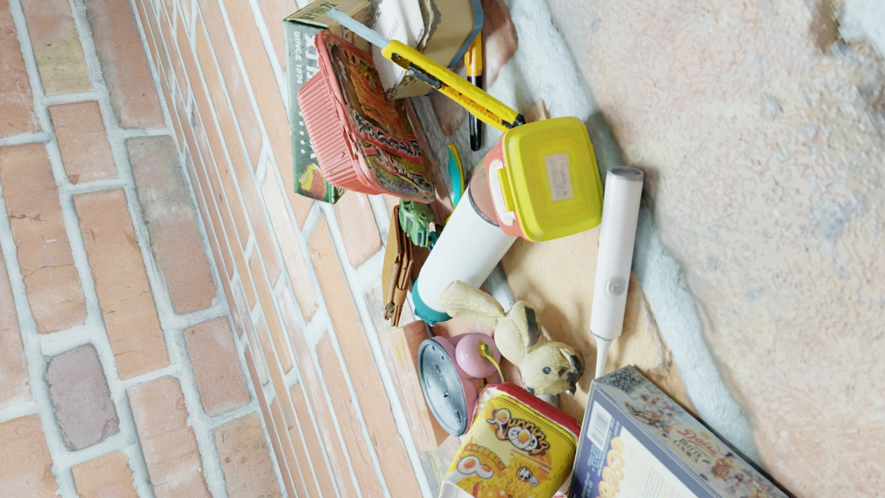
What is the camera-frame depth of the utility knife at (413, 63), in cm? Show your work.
Edge pixels: (330, 9), (514, 126)
Real size parallel to the image plane ≈ 19.6 cm
Size in the image = √((514 − 330)² + (126 − 9)²) = 218 px
Focal length ≈ 630 px
Distance = focal length × real size / size in the image = 630 × 19.6 / 218 = 56.6 cm
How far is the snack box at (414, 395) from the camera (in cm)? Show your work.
Edge pixels: (407, 323), (434, 449)
Real size parallel to the image plane ≈ 16.9 cm
Size in the image = √((434 − 407)² + (449 − 323)²) = 129 px
Distance = focal length × real size / size in the image = 630 × 16.9 / 129 = 82.5 cm
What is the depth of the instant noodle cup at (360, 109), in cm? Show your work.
Edge pixels: (321, 29), (386, 194)
Real size parallel to the image plane ≈ 19.4 cm
Size in the image = √((386 − 321)² + (194 − 29)²) = 177 px
Distance = focal length × real size / size in the image = 630 × 19.4 / 177 = 69.1 cm
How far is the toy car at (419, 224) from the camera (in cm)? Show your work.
Edge pixels: (417, 202), (417, 246)
Real size parallel to the image plane ≈ 5.3 cm
Size in the image = 246 − 202 = 44 px
Distance = focal length × real size / size in the image = 630 × 5.3 / 44 = 75.9 cm
